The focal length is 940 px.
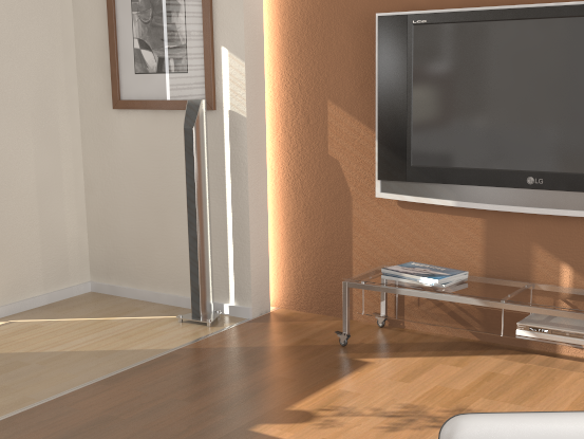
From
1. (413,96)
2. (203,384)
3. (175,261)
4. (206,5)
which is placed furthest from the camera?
(175,261)

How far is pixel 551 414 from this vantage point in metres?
1.88

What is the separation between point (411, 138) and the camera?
177 inches

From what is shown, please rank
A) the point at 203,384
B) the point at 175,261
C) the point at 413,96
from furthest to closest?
the point at 175,261 → the point at 413,96 → the point at 203,384

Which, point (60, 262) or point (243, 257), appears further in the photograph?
point (60, 262)

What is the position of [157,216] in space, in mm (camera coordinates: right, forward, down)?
(-761, 5285, -18)

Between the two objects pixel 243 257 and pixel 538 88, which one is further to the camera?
pixel 243 257

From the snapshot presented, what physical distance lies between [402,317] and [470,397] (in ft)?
2.03

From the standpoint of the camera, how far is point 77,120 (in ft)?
18.1

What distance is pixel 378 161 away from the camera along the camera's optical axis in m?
4.62

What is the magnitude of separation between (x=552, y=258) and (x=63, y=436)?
2.30 meters

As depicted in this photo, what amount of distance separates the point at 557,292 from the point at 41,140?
2.92m

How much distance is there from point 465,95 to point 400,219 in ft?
2.36

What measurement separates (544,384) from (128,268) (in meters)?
2.57

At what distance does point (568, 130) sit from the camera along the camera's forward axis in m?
4.09

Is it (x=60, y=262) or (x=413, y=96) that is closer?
(x=413, y=96)

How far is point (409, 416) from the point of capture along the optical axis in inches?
142

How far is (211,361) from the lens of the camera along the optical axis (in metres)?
4.31

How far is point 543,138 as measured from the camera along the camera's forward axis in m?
4.16

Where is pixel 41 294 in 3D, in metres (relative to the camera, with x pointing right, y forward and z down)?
(-1.46, 5.36, 0.44)

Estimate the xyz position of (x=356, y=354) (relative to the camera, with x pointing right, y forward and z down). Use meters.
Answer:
(0.30, 4.37, 0.63)

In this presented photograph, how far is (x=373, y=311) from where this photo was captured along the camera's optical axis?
444 cm

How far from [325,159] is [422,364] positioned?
1247mm
